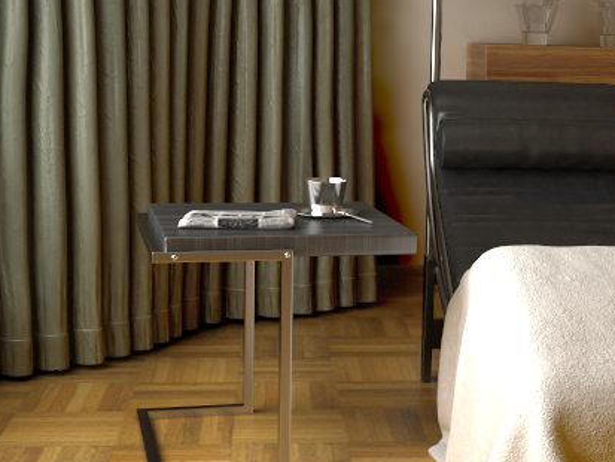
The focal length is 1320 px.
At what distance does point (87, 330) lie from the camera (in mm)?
3601

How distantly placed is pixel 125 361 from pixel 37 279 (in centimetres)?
37

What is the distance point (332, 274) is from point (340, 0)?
0.89 metres

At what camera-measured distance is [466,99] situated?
361cm

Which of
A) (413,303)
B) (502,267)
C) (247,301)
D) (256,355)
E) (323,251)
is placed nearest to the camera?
(502,267)

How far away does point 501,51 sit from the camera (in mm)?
4161

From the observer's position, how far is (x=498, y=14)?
15.0ft

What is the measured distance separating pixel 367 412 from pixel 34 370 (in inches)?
37.8

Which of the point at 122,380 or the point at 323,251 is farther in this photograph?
the point at 122,380

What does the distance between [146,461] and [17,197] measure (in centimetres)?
93

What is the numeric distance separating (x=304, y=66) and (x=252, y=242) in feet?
5.20

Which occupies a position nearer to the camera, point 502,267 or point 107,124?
point 502,267

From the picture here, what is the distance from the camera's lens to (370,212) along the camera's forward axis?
3.03 metres

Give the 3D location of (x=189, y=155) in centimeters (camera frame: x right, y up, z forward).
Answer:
(-34, 22, 395)

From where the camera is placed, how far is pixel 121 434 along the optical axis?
308 cm

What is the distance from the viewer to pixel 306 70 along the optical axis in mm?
4158

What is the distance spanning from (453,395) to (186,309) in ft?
4.45

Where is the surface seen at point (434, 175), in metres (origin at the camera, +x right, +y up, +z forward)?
(0.34, 0.15, 3.56)

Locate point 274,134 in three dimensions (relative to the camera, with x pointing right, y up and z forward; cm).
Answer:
(-10, 30, 412)

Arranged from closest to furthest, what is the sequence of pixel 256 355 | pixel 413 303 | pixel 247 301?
pixel 247 301, pixel 256 355, pixel 413 303

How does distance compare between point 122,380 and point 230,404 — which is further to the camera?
point 122,380

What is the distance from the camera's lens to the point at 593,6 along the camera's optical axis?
431 centimetres

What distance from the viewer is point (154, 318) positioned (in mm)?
3850
